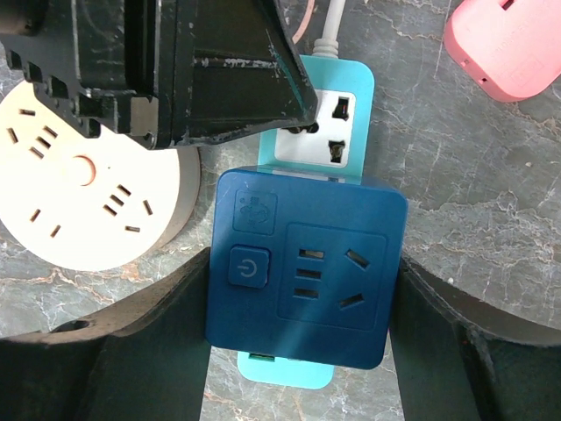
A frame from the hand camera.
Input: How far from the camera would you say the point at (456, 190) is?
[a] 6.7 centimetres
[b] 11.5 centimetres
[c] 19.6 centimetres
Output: [c]
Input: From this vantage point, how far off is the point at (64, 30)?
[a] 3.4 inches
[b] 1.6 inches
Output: [a]
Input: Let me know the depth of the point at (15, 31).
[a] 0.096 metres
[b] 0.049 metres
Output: [a]
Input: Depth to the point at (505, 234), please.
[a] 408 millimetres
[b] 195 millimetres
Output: [b]
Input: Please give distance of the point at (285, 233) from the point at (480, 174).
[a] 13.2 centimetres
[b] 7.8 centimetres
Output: [a]
